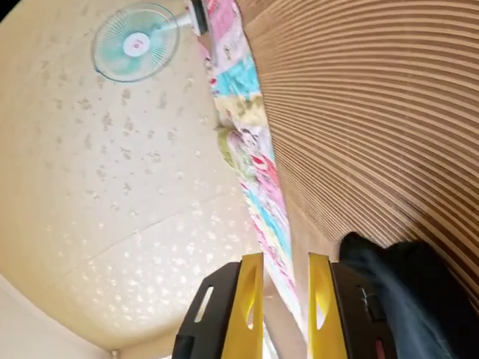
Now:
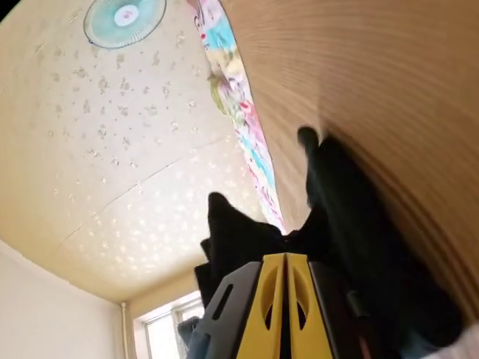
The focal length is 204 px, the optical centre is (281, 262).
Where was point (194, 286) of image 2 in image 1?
hidden
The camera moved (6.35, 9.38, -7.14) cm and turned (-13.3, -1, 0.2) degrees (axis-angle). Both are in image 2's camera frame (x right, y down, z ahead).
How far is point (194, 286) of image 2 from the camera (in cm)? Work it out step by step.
Same point in image 1: hidden, so can't triangulate
Depth ≈ 210.8 cm
